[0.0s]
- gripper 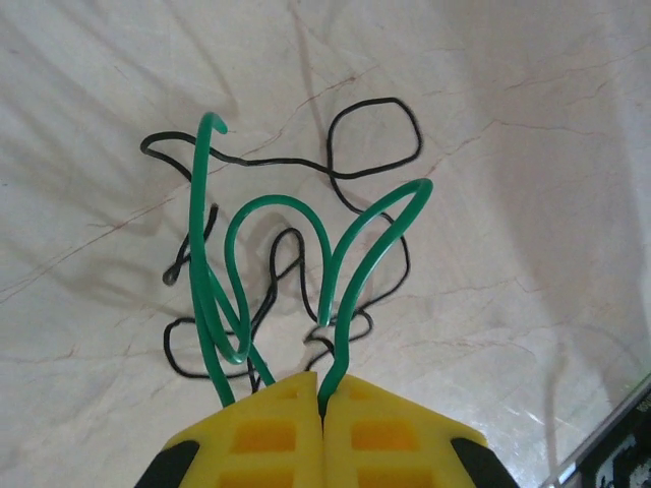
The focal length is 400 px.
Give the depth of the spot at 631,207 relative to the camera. approx. 272 mm
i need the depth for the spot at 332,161 approx. 147 mm
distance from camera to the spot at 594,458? approx. 301 mm
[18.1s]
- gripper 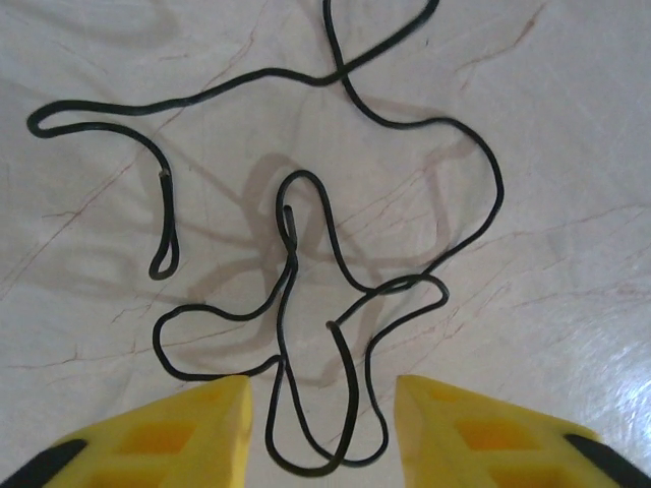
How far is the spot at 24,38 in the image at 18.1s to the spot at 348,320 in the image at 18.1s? approx. 104 mm
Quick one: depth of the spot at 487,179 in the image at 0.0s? approx. 193 mm
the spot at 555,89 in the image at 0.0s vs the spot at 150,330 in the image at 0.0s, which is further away the spot at 555,89 in the image at 0.0s
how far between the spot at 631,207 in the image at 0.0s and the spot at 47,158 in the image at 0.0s approx. 331 mm
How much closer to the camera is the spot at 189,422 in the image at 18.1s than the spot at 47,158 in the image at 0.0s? 33 mm
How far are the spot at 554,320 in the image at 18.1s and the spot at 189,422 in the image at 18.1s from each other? approx. 117 mm
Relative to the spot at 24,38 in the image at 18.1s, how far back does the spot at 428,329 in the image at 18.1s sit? approx. 36 mm
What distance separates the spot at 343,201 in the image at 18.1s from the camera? approx. 108 mm
